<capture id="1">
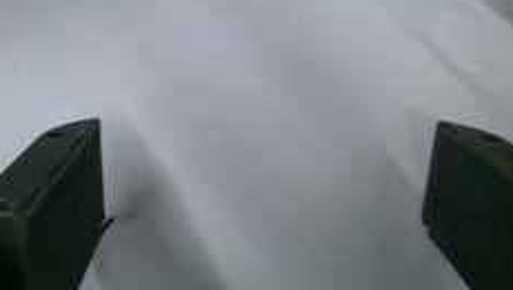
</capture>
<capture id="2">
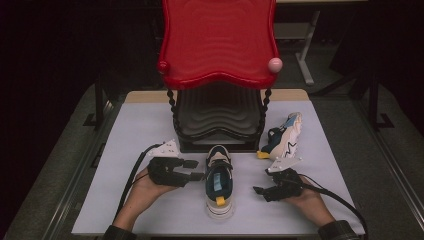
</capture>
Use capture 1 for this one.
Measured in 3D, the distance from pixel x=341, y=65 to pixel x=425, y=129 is 2.5 cm.
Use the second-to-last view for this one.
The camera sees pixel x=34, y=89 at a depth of 11.8 cm.
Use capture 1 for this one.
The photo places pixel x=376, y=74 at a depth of 12.3 cm.
